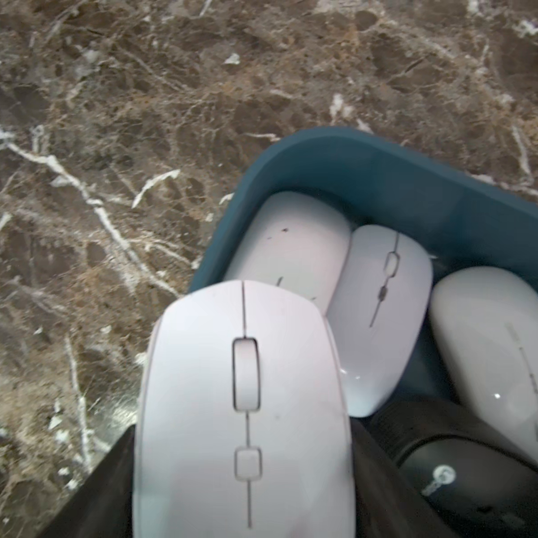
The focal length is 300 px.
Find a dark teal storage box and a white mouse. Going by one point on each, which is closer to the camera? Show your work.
Dark teal storage box: pixel (443, 219), depth ~ 17.2 cm
White mouse: pixel (243, 445), depth ~ 7.4 cm
Comparison: 7.4 < 17.2
Closer: white mouse
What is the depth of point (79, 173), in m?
0.229
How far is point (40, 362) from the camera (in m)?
0.214
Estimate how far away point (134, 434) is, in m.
0.086
